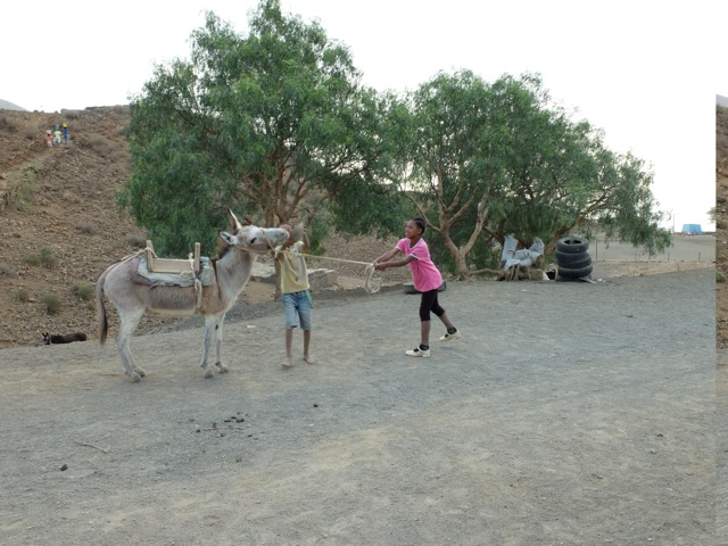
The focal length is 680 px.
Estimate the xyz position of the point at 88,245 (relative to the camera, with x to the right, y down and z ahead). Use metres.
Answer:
(-10.78, -1.09, 26.41)

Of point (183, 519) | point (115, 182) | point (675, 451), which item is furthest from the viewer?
point (115, 182)

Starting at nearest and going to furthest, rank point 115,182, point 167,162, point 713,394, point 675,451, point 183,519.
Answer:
point 183,519 → point 675,451 → point 713,394 → point 167,162 → point 115,182

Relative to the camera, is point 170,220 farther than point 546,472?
Yes

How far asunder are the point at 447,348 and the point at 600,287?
7.57m

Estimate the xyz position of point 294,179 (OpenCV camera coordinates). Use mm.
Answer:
(-1528, -2050, 14758)

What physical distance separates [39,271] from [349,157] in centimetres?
1337

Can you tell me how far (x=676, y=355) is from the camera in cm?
770

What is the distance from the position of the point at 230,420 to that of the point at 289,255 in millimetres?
2001

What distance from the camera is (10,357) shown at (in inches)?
328

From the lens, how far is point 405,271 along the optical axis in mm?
28062

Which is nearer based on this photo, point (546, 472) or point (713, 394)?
point (546, 472)

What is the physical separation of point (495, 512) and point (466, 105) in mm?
12958

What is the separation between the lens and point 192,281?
6.57 meters

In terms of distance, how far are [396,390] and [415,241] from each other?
72.0 inches

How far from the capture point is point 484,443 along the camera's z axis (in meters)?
4.64

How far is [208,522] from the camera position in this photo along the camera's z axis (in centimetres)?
354

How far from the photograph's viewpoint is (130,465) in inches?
174

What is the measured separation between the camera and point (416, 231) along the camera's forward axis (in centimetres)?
718

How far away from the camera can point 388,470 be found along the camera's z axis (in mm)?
4172

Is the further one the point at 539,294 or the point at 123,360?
the point at 539,294

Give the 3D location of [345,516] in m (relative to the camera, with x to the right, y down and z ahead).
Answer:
(-0.10, 1.28, 3.55)

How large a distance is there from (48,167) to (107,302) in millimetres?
15389
